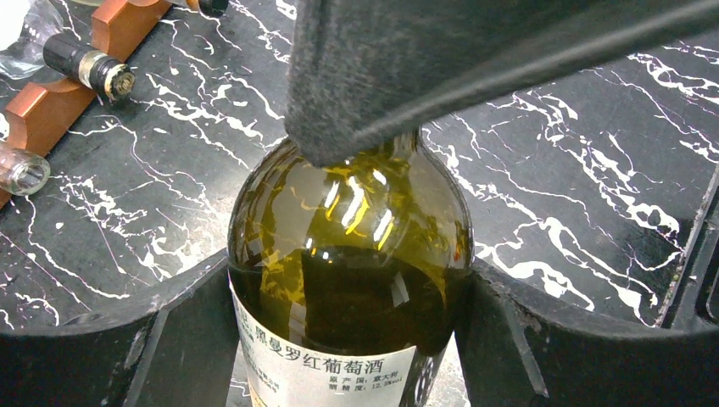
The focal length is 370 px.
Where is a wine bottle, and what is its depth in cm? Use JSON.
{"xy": [350, 246], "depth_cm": 8.3}
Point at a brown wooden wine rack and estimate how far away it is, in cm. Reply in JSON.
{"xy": [48, 105], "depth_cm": 27.0}
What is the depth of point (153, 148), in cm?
29.7
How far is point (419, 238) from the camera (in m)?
0.09
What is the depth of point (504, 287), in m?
0.10
